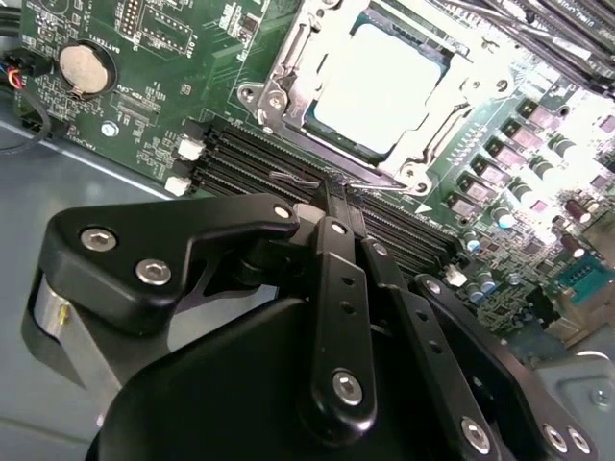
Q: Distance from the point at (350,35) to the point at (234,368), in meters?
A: The segment joining the point at (234,368) and the point at (350,35) has a length of 0.132 meters.
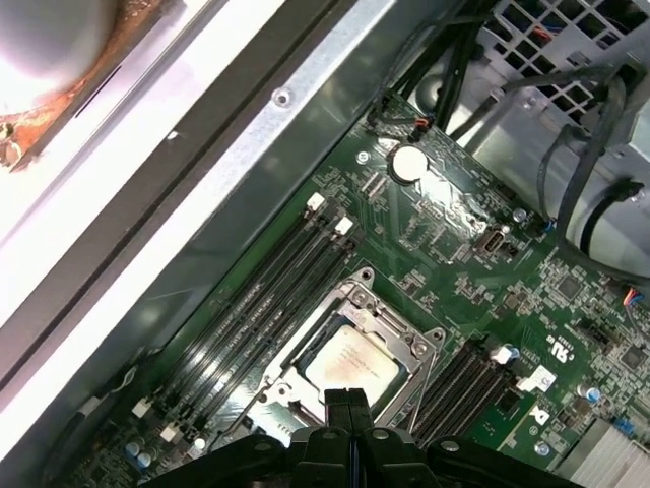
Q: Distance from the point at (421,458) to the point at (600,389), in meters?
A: The segment joining the point at (600,389) and the point at (421,458) has a length of 0.204 meters.
